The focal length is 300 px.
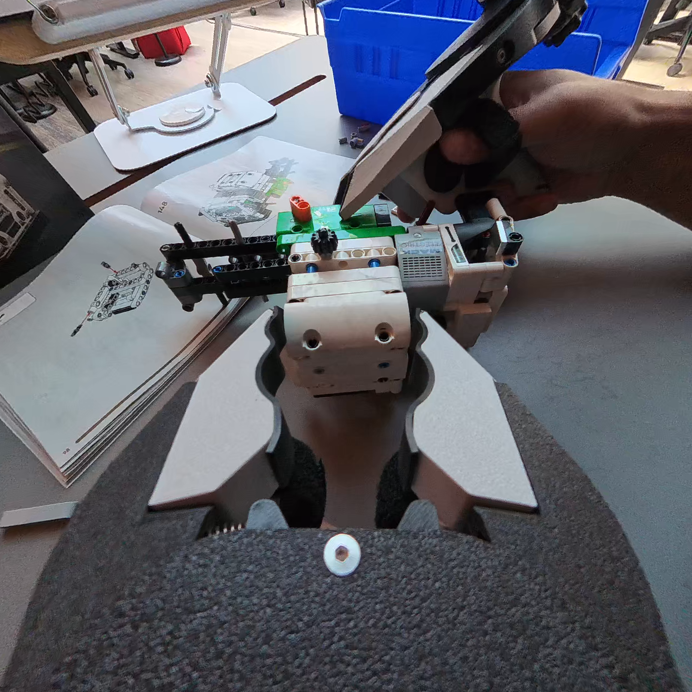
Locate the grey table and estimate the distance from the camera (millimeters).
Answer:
(590,375), 194 millimeters

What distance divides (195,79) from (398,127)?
345.9 cm

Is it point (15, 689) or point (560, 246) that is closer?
point (15, 689)

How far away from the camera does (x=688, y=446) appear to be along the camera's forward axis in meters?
0.17

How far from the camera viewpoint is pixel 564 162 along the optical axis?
0.19 m

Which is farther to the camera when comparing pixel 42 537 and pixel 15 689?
pixel 42 537

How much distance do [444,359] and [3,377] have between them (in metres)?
0.31

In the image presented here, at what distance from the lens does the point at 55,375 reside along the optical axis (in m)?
0.22

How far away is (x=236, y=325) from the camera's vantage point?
23.5cm

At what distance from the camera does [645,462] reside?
0.546 ft

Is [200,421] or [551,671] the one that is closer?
[551,671]

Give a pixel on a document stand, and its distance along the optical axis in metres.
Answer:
(182, 118), 0.407 metres

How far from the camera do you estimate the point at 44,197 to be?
0.27 meters

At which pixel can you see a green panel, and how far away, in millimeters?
[330,219], 177 millimeters

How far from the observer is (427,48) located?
0.29 meters

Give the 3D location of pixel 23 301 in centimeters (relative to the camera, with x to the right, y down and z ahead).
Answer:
(-27.3, -3.8, 25.6)

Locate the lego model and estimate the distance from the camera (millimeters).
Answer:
[346,332], 133 millimeters

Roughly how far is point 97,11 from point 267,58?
38.2 cm

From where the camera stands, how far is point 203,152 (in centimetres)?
38.0

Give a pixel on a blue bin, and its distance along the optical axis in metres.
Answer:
(396, 52), 0.312 metres

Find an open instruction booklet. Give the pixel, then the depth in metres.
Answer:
(85, 316), 0.243 metres

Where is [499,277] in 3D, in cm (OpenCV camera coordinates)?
(7.7, -3.4, 15.1)

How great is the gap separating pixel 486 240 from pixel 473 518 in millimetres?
144
